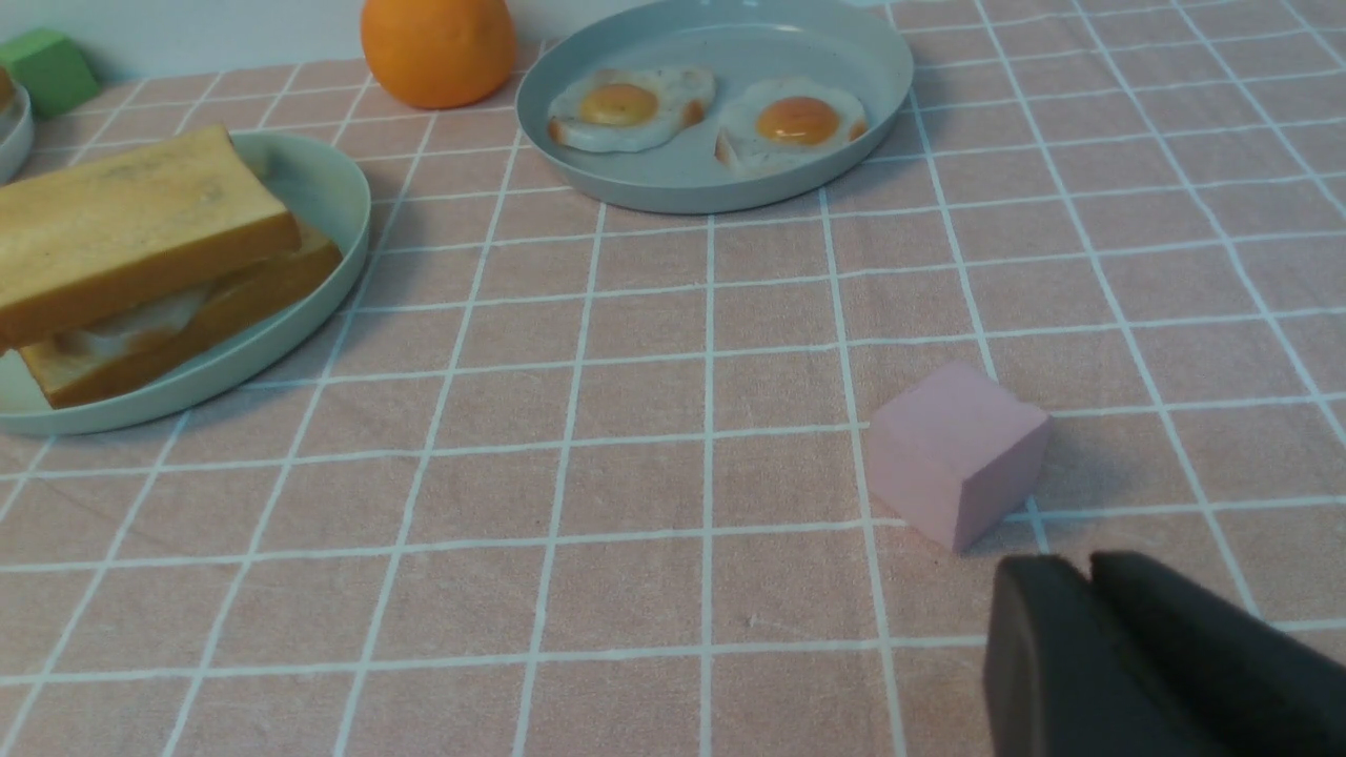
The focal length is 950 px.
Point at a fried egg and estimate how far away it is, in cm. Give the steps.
Location: (618, 111)
Opposite edges: (549, 113), (709, 108)
Size in the image = √((709 - 549)² + (113 - 108)²) = 160 px
Physical size ≈ 7.8 cm
Depth = focal length × physical size / size in the image = 950 × 7.8 / 160 = 46.3 cm
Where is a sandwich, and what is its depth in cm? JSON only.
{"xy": [170, 256], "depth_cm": 34.3}
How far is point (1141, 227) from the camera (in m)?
0.363
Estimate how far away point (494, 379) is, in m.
0.345
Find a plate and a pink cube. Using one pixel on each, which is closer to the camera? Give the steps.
Plate: at (754, 40), depth ≈ 49.5 cm
Pink cube: at (955, 437), depth ≈ 25.5 cm
Comparison: 25.5 < 49.5
Answer: pink cube
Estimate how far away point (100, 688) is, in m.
0.271
